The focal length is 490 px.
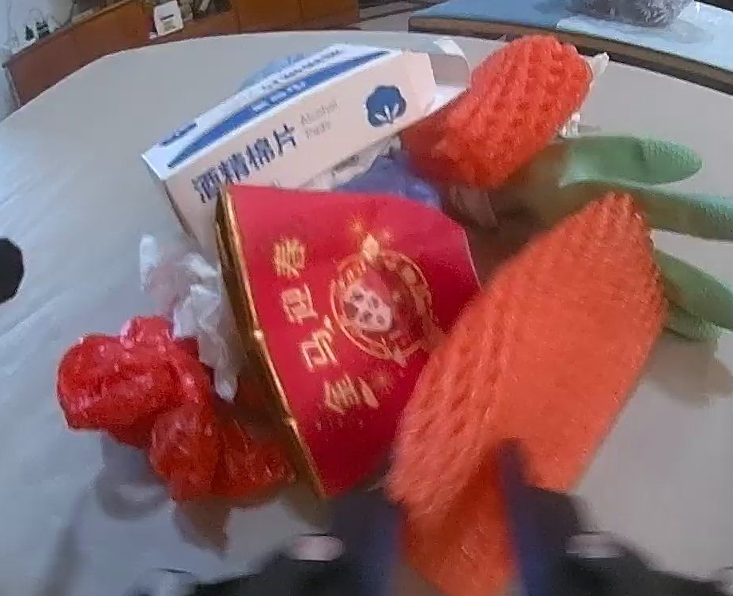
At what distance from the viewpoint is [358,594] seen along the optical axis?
0.230 ft

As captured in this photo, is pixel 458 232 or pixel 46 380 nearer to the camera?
pixel 458 232

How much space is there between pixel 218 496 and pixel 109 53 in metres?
2.757

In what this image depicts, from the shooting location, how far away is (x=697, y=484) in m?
0.124

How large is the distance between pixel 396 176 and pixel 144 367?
0.124 m

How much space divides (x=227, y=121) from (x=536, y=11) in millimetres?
604

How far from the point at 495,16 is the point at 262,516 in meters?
0.648

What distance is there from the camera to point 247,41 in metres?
0.643

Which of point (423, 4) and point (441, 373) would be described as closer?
point (441, 373)

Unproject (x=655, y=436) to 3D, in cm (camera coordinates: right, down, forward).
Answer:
(9.7, 4.7, 14.0)

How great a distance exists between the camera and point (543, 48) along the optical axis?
0.168m

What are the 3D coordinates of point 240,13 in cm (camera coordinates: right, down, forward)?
(-78.2, -161.8, 241.5)

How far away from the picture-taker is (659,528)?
0.386ft

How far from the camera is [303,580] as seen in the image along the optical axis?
69mm

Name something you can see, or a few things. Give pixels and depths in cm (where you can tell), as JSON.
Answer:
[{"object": "red paper bowl", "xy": [349, 320], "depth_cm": 15.1}, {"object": "orange foam net", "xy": [532, 376]}]

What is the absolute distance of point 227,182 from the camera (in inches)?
6.34

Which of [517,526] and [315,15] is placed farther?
[315,15]

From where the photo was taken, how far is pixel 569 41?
0.516 m
